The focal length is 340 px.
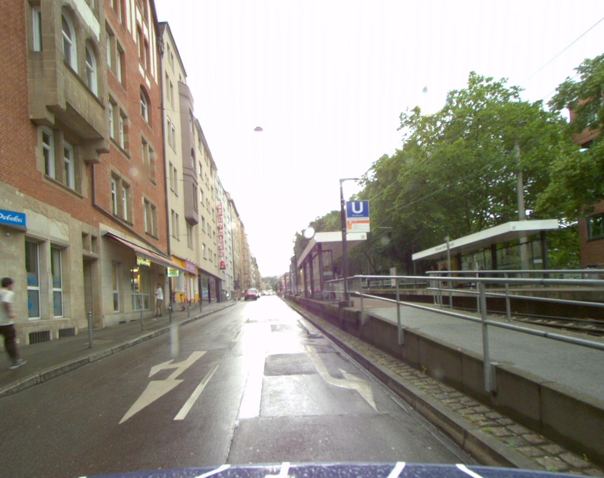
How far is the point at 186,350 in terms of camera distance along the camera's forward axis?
9110mm

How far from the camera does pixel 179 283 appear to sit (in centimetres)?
2544

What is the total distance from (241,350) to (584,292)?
12207 mm

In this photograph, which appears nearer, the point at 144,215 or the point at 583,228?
the point at 144,215

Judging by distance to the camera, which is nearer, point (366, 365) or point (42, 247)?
point (366, 365)

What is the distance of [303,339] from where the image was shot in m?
10.9

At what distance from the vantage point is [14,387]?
516 cm

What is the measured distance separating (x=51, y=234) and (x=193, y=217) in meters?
18.2

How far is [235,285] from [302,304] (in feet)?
126

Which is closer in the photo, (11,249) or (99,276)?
(11,249)

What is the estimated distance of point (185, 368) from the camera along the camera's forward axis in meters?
6.96

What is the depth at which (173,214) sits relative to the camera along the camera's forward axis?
24.9m

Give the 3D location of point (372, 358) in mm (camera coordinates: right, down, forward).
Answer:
(1469, 2520, 6950)

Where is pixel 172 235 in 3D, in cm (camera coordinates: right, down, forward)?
(-907, -18, 2364)

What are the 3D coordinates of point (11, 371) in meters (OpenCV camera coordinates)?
(-5.35, 2.42, 5.71)

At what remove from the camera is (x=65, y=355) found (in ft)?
25.3

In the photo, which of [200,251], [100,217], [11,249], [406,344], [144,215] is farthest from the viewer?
[200,251]

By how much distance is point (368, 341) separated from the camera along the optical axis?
7792mm

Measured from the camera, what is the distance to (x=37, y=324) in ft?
30.7

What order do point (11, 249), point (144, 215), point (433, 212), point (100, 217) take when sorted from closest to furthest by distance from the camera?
point (11, 249) → point (100, 217) → point (144, 215) → point (433, 212)

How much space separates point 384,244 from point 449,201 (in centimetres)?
1233

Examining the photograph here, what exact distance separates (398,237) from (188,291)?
23.9 metres

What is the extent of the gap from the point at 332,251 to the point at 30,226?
40.8 feet
